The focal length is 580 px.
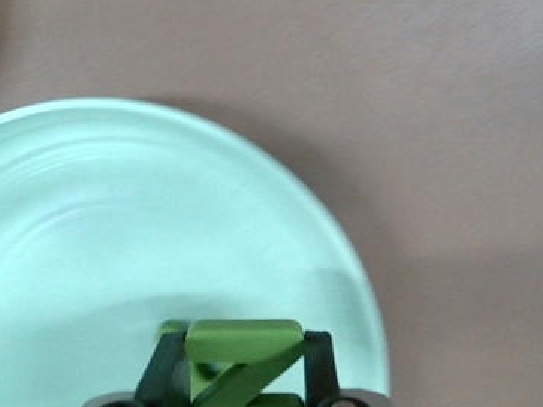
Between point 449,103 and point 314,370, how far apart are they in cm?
12.0

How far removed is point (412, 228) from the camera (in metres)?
0.22

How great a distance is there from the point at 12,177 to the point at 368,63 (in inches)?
5.54

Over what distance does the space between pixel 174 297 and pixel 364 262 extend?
7.4 centimetres

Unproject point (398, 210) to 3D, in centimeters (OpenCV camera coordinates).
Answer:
(4.8, 0.2, 22.1)

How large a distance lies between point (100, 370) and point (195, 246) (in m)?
0.06

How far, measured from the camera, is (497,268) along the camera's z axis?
22.2cm

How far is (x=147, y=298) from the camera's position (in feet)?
0.75

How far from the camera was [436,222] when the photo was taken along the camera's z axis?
221mm

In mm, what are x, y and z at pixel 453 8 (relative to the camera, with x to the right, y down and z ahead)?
(67, -72, 206)

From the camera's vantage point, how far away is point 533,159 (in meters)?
0.21

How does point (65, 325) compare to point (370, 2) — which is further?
point (65, 325)

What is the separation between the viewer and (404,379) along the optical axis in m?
0.23

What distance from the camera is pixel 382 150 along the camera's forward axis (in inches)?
8.55

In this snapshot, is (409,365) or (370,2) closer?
(370,2)

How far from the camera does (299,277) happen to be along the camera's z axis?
218 mm

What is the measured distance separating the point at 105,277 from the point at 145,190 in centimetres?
3.9

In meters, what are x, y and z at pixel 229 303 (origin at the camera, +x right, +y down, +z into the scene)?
(-0.016, 0.038, 0.227)

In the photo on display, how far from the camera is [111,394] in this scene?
0.15 meters
